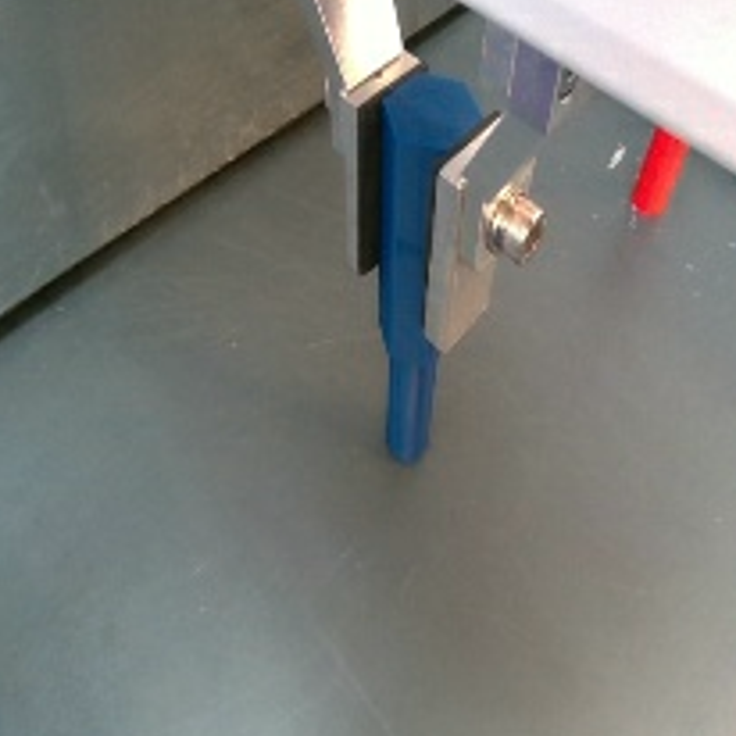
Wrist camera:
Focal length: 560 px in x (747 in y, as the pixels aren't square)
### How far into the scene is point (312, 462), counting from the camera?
Point (312, 462) has a depth from the camera of 0.197 m.

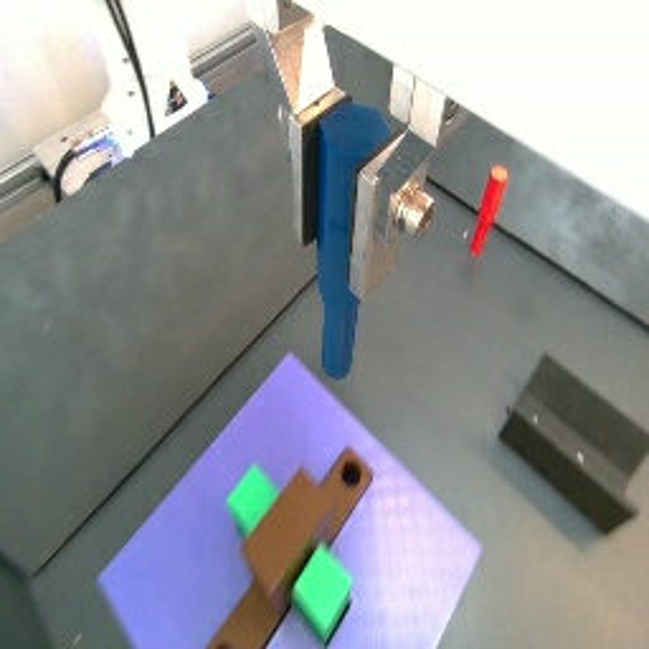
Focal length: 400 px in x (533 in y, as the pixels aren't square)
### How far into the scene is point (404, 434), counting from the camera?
Point (404, 434) has a depth from the camera of 0.445 m.

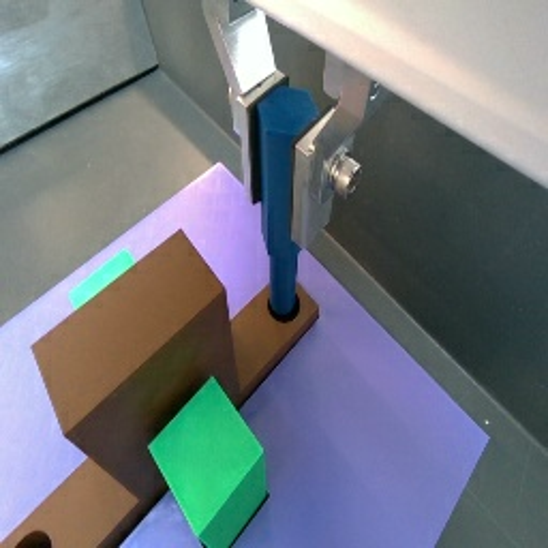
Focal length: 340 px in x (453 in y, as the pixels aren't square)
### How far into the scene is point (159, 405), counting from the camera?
Point (159, 405) has a depth from the camera of 0.125 m.

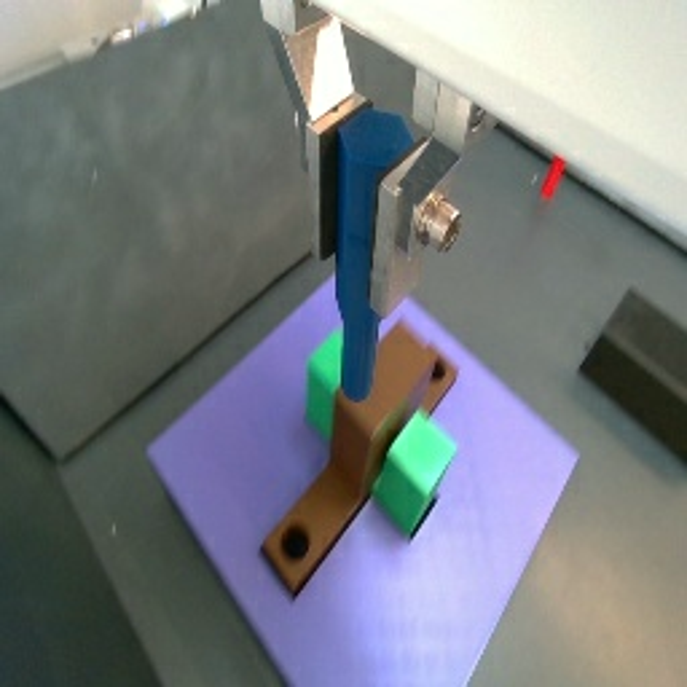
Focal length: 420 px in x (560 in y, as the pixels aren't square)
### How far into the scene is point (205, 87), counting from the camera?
Point (205, 87) has a depth from the camera of 0.398 m.

